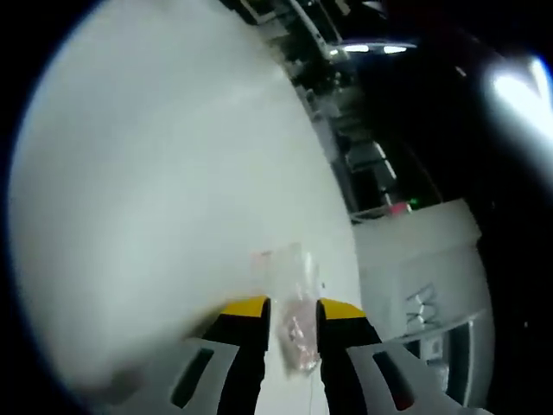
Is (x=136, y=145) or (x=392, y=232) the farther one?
(x=392, y=232)

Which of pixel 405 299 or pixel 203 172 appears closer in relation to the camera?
pixel 203 172

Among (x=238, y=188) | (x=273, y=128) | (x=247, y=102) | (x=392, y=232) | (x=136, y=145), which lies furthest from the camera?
(x=392, y=232)

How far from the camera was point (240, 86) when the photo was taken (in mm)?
169

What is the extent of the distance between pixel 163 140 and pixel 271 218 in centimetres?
11.4

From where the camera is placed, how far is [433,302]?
4.968 feet

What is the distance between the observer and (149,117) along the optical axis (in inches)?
2.61

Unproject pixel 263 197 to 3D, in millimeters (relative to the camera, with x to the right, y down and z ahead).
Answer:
(-22, -16, 163)

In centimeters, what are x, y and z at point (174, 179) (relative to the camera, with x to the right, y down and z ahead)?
(-5.9, -1.9, 8.1)

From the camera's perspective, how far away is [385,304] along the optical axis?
5.799 feet

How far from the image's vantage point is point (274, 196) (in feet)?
0.600

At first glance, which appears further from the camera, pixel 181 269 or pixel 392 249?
pixel 392 249

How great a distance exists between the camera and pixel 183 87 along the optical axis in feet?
0.297

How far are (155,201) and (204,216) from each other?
0.031 m

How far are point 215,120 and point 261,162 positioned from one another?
0.216ft

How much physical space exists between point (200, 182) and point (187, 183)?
1.0 centimetres

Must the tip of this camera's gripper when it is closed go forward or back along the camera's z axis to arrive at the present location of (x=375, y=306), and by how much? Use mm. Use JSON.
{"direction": "forward", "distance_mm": 1683}

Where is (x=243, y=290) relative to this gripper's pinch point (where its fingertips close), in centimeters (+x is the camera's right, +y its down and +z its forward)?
(-4.0, -0.7, -1.9)

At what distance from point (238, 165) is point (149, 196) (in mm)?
82

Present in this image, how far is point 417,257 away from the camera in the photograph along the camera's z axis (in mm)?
1860

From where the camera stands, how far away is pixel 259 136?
0.608ft

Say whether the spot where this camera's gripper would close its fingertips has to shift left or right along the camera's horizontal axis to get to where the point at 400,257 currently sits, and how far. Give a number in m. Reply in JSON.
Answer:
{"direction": "right", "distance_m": 1.423}

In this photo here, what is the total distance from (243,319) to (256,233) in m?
0.071

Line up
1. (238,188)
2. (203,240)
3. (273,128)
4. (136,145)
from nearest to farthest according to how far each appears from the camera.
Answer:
(136,145) → (203,240) → (238,188) → (273,128)

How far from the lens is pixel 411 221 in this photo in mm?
2059

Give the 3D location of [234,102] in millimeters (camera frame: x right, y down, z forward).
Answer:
(-52, -112, 151)

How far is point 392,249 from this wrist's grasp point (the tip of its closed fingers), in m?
2.380
